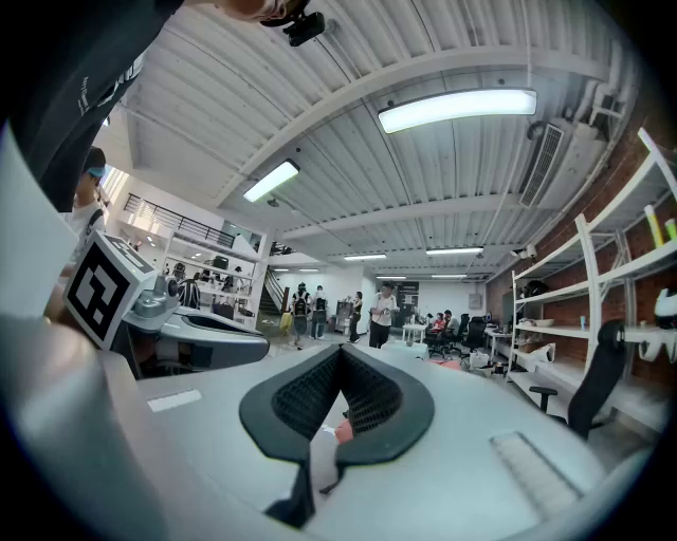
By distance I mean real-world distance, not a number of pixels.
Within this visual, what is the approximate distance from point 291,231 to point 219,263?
6.600 feet

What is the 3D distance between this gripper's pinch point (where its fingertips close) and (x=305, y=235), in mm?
4001

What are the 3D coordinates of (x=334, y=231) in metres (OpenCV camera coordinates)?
(-0.153, -0.843, 4.048)

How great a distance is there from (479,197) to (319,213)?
2907 mm

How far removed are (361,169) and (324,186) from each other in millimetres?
704

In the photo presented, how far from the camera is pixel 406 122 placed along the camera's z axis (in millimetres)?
942

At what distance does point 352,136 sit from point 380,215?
150.6 centimetres

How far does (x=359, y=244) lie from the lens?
4594mm

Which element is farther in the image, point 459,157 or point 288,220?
point 288,220

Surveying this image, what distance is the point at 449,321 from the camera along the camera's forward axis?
3965 millimetres

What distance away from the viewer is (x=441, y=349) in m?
3.95

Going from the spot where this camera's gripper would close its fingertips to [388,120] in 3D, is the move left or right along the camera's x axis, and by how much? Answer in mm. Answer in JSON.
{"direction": "right", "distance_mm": 380}

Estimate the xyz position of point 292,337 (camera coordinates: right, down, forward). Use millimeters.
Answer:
(-1349, 2046, 4131)

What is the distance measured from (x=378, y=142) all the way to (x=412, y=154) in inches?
17.39

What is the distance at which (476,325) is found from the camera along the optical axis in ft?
11.36

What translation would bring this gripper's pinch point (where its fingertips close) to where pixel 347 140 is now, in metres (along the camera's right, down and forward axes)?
(0.084, -1.487, 1.453)

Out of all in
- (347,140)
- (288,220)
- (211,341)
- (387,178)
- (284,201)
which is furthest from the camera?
(288,220)

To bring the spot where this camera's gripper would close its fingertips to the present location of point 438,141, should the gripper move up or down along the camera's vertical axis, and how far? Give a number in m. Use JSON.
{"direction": "up", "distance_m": 1.414}

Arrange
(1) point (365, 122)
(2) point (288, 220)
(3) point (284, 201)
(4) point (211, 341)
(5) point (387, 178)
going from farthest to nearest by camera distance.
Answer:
1. (2) point (288, 220)
2. (3) point (284, 201)
3. (5) point (387, 178)
4. (1) point (365, 122)
5. (4) point (211, 341)

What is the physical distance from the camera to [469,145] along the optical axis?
1.23 m

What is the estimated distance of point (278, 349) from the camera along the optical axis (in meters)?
3.20

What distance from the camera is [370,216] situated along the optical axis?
9.523 ft

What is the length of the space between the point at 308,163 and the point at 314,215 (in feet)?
4.64

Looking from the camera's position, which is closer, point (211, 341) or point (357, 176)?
point (211, 341)

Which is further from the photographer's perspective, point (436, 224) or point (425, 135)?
point (436, 224)

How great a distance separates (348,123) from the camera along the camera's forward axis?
1.35m

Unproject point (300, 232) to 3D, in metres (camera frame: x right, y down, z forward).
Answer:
(-1.014, -0.808, 3.956)
